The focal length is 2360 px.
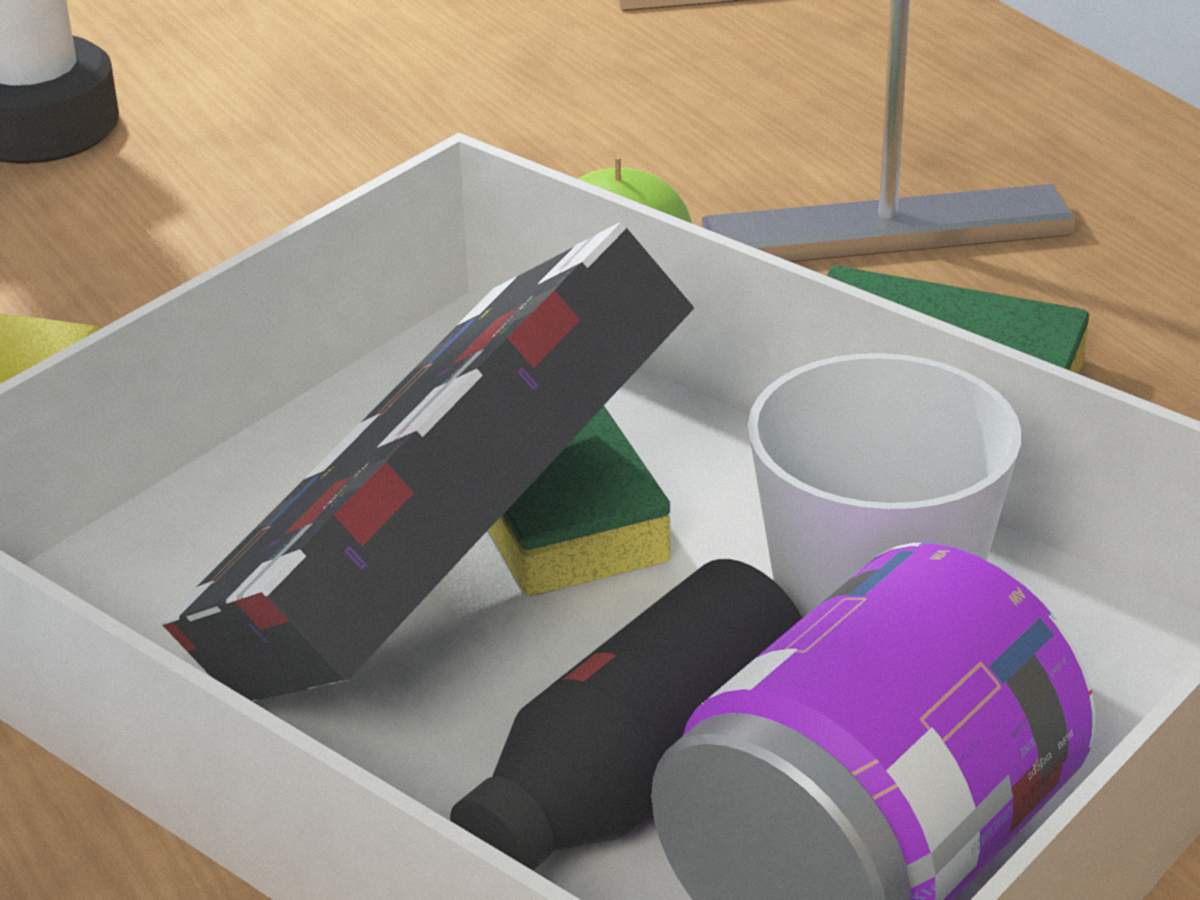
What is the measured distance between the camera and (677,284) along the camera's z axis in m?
0.916

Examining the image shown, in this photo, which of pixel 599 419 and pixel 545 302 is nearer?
pixel 545 302

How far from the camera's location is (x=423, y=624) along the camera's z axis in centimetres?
82.3

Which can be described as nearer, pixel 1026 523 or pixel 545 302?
pixel 545 302

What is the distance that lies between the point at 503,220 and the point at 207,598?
0.882 ft

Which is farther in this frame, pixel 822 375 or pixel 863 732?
pixel 822 375

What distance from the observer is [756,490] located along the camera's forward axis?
883 mm

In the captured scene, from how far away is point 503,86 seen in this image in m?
1.166

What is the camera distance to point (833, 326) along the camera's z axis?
871mm

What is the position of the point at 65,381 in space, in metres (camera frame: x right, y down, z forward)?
(-0.190, -0.024, 0.839)

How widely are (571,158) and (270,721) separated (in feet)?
1.593

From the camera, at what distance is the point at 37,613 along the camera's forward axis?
0.736m

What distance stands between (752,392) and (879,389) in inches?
4.76

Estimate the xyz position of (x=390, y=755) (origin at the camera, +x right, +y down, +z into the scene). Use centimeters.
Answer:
(-6.8, 9.9, 76.9)

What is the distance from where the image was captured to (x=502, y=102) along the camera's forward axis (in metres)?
1.152

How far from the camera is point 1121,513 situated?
822mm

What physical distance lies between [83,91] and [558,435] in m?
0.445

